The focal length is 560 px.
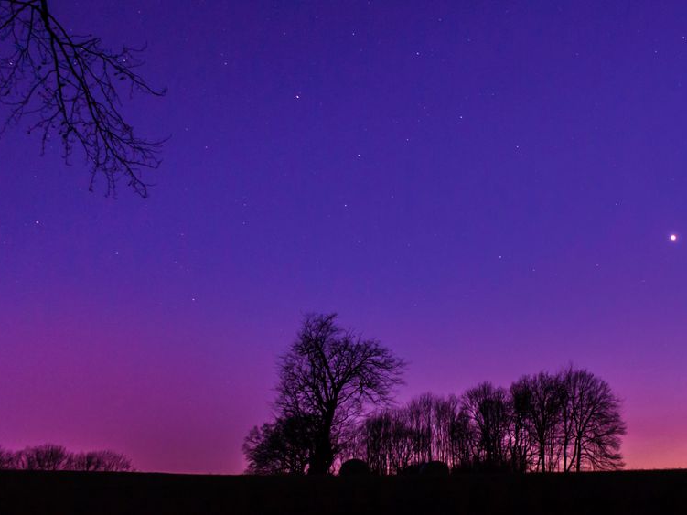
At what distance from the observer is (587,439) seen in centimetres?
6519

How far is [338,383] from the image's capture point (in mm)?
44431

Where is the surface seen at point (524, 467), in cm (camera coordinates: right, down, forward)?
(2046, 2399, 6154)

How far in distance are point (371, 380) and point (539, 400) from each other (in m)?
35.2

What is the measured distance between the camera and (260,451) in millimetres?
60512

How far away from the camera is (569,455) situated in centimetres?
6590

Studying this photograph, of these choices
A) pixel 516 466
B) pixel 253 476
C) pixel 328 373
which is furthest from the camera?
pixel 516 466

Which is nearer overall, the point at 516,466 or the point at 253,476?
the point at 253,476

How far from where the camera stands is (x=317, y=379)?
44.5m

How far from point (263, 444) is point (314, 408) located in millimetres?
18655

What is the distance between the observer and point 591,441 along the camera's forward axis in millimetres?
64856

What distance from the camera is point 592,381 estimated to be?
67356 millimetres

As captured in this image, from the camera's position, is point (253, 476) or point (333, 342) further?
point (333, 342)

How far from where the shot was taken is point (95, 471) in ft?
75.3

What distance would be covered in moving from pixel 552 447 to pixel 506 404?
7.84m

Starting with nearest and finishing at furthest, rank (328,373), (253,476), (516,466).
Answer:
(253,476), (328,373), (516,466)

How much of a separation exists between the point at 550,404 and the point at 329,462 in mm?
36970

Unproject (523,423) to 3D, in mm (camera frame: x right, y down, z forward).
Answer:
(23046, 21543, 69692)

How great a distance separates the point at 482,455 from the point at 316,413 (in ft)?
126

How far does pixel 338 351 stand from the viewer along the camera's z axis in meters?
45.1

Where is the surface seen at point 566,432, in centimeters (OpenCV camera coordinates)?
(2748, 2176, 6672)

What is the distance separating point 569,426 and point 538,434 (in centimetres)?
400
